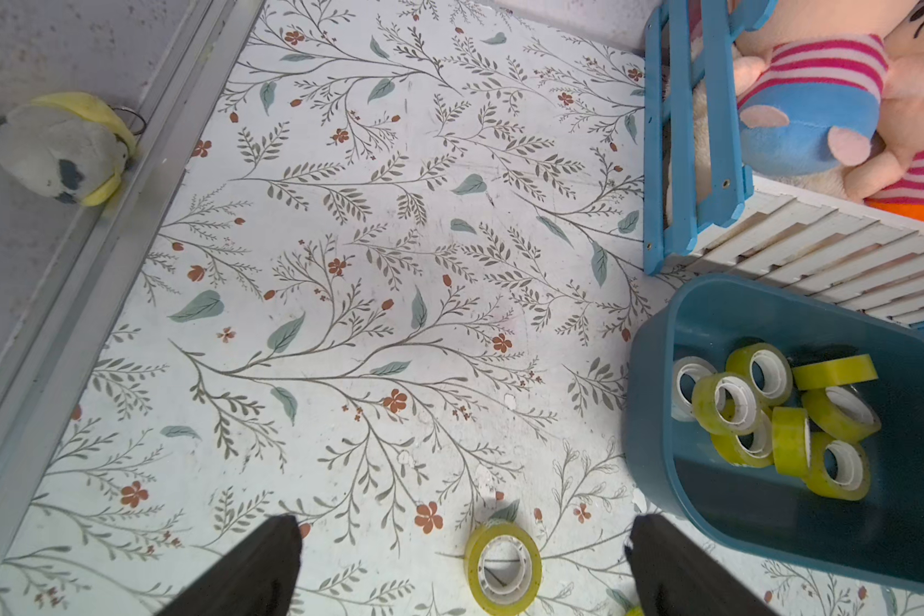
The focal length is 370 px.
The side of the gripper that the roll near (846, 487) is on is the right.
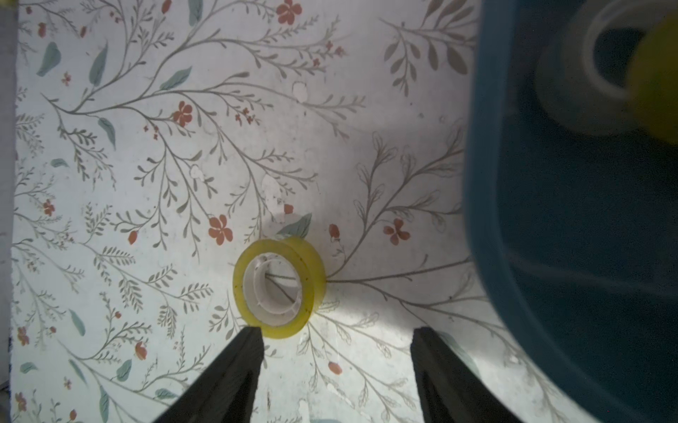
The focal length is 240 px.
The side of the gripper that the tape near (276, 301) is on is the left.
